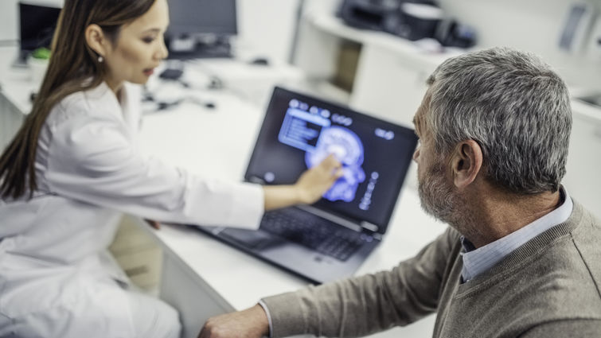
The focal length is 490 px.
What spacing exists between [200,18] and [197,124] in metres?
1.06

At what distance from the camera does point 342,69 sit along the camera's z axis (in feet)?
13.7

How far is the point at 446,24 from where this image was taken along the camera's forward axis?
3.89m

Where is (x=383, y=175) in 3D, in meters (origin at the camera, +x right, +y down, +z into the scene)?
(0.21, 0.02, 1.24)

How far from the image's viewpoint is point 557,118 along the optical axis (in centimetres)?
71

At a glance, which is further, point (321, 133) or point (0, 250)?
point (321, 133)

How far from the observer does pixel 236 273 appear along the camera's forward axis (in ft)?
3.47

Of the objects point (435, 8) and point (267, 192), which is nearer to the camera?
point (267, 192)

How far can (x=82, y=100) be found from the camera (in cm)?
106

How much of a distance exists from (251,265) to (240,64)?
172 cm

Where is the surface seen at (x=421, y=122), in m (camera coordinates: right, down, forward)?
(0.21, -0.08, 0.85)

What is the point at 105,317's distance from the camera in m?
1.06

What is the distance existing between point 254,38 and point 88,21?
2563 millimetres

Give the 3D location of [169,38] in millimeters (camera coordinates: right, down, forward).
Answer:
(-660, -660, 2461)

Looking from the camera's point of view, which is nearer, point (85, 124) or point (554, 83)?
point (554, 83)

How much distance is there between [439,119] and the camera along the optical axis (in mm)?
776

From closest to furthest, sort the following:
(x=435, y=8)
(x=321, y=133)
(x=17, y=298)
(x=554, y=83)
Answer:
1. (x=554, y=83)
2. (x=17, y=298)
3. (x=321, y=133)
4. (x=435, y=8)

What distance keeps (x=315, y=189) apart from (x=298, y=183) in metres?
0.05

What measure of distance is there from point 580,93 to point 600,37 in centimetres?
34

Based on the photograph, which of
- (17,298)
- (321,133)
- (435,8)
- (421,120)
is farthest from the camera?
(435,8)

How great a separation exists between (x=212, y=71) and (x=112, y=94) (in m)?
1.27

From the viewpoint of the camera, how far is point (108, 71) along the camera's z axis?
1.17 m

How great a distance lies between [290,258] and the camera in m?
1.11
